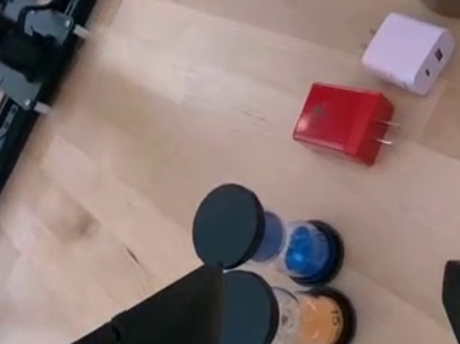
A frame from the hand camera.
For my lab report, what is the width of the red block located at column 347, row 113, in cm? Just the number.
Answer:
6.0
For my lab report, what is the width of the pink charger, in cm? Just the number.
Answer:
4.9
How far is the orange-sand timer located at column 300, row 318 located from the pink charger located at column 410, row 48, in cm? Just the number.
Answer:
18.3
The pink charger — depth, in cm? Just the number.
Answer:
29.7
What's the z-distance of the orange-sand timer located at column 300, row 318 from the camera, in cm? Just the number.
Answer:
26.3
